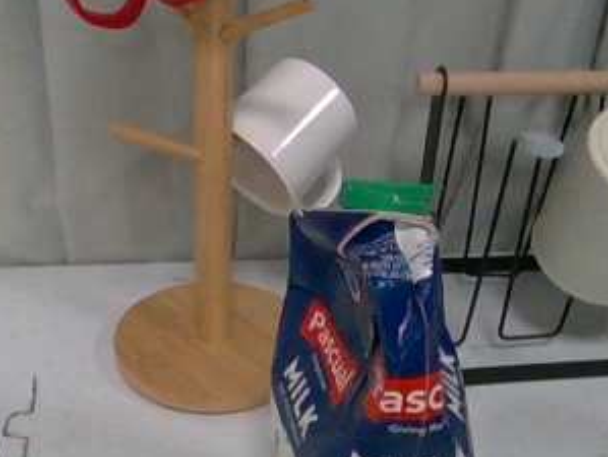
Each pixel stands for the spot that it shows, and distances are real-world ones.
From the spot at pixel [466, 423] to the spot at pixel [466, 102] it is 292 millimeters.
The spot at pixel [269, 155] and the spot at pixel [39, 116] sit about 173 millimeters from each other.
The distance from the spot at pixel [397, 19] to the spot at pixel [267, 171] is 132 millimeters.
Of the spot at pixel [466, 102] and the spot at pixel [466, 423], the one with the larger depth is the spot at pixel [466, 102].
The depth at the spot at pixel [397, 19] is 515 millimeters.
Seen from the camera, the spot at pixel [517, 90] lies at a depth of 481 millimeters.
The spot at pixel [39, 116] is farther from the camera than the spot at pixel [269, 155] by 72 millimeters.
Looking through the camera, the spot at pixel [267, 171] is about 472 millimeters away.
